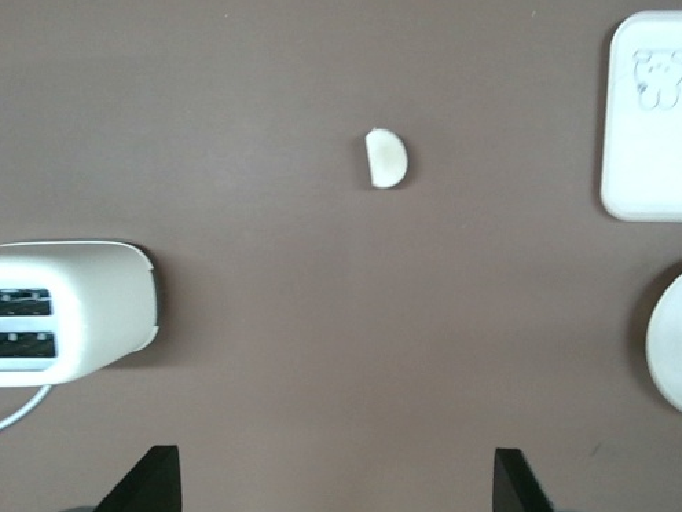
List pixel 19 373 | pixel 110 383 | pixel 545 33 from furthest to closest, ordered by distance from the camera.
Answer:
pixel 110 383, pixel 545 33, pixel 19 373

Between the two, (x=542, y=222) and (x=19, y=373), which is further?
(x=542, y=222)

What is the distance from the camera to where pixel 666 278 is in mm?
594

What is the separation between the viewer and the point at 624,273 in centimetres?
59.9

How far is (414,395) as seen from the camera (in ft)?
2.112

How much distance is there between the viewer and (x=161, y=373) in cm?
68.1

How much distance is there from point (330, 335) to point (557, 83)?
389 millimetres

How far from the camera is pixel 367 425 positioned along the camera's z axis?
0.655 metres

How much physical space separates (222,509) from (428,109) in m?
0.566

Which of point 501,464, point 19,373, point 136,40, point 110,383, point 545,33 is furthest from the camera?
point 110,383

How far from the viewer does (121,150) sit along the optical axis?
65.6 centimetres

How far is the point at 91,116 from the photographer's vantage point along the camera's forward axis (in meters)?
0.657

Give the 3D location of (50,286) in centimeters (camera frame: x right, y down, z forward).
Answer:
(-27.6, 3.0, 51.8)

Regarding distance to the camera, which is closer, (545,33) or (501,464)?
(501,464)

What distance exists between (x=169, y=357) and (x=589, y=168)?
0.552 m

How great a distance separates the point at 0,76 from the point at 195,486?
1.836 feet

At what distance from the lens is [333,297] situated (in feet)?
2.112

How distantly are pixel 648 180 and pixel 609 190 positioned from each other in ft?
0.143

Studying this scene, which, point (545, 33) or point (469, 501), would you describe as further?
point (469, 501)

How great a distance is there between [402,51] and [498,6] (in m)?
0.115

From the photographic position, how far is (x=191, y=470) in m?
0.690

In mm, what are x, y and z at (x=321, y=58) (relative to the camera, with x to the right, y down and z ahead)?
(-22, -224, 617)

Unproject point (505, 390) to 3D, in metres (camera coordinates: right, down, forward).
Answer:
(0.199, 0.163, 0.629)
